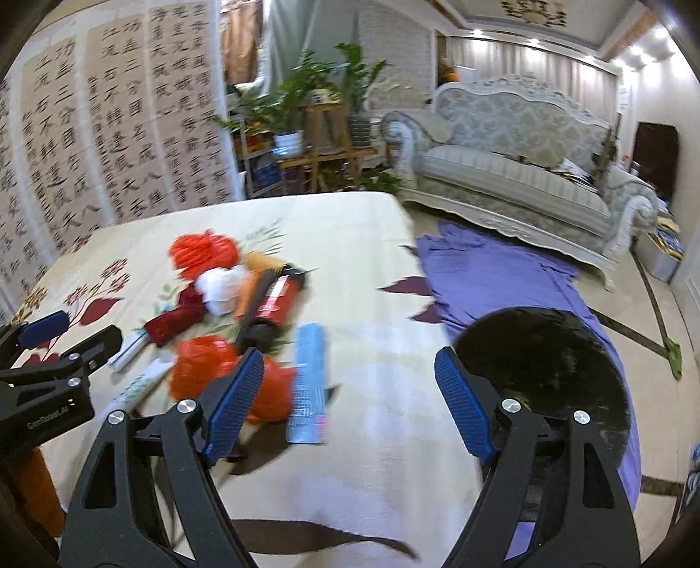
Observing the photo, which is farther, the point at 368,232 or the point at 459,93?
the point at 459,93

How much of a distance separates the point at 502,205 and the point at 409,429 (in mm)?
1575

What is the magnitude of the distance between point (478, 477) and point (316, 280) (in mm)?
217

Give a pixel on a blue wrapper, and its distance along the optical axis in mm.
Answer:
[308, 385], 167 mm

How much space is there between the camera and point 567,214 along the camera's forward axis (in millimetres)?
1090

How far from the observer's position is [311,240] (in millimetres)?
325

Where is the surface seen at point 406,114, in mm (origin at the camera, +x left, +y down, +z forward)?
(-356, -1059, 1439)

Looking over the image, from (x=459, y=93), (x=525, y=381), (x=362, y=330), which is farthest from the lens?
(x=459, y=93)

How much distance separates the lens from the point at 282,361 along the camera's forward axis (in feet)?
0.621

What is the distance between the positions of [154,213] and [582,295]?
6.936 feet

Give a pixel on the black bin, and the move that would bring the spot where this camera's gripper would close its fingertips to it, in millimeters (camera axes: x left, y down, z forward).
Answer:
[543, 372], offset (-285, 96, 179)

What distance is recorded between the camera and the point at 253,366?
100 millimetres

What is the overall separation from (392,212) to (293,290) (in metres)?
0.214

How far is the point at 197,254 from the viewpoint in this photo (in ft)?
0.760

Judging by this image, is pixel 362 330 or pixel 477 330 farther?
pixel 477 330

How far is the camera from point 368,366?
184 mm

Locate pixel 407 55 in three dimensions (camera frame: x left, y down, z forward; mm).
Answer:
(-863, -3445, 2936)

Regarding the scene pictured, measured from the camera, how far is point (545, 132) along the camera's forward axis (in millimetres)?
1357

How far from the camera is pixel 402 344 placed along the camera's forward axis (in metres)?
0.196
